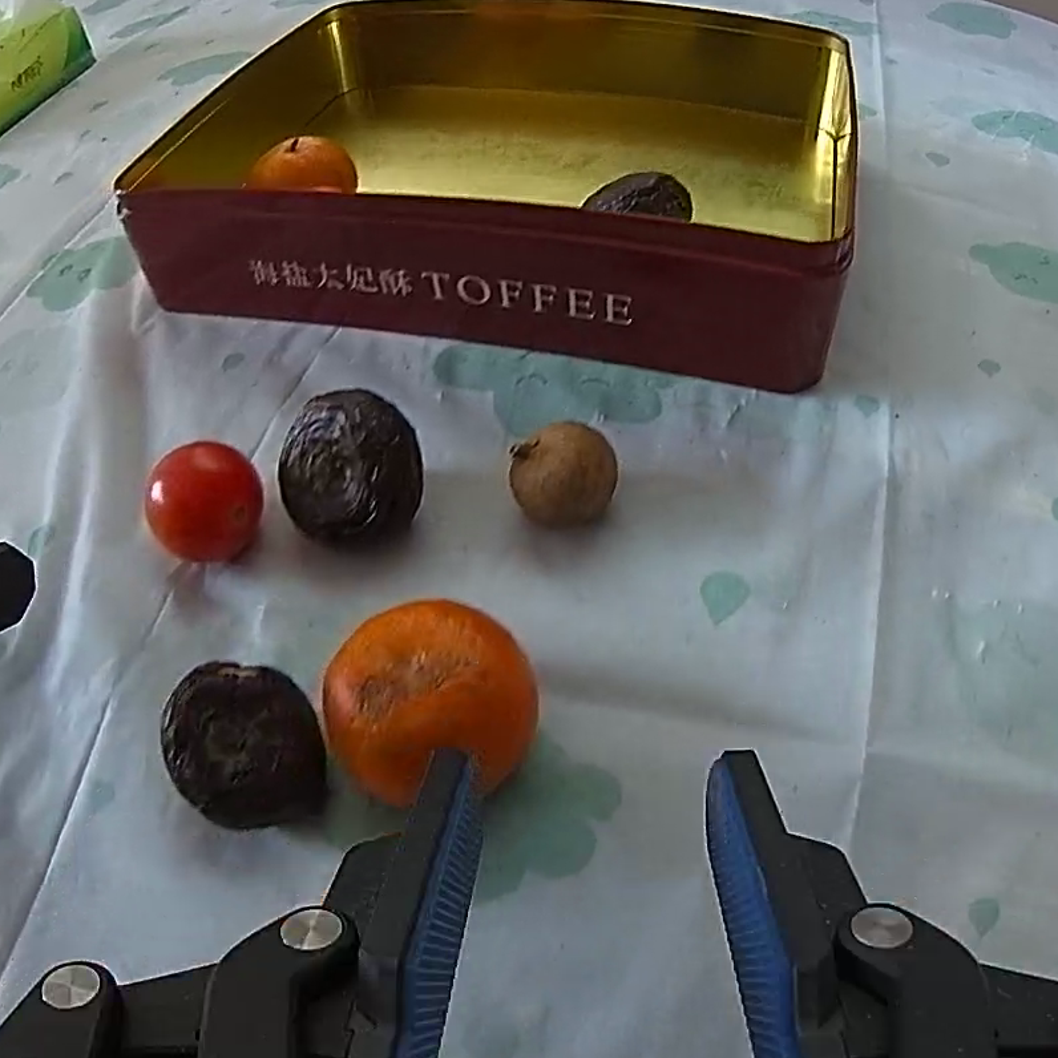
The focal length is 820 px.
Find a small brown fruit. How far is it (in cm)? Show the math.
Pixel: (561, 475)
Edges: (508, 475), (618, 475)
Span in the image = 618 - 508 = 110 px
Physical span ≈ 2.6 cm
Depth = focal length · physical span / span in the image = 820 · 2.6 / 110 = 19.4 cm
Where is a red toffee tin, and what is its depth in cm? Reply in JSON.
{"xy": [492, 302], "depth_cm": 22.4}
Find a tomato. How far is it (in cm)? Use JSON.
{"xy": [202, 501], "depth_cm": 18.1}
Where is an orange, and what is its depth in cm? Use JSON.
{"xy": [428, 701], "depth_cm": 14.4}
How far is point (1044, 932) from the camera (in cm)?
14.4
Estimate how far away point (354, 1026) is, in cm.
6.7
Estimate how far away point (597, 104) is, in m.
0.325
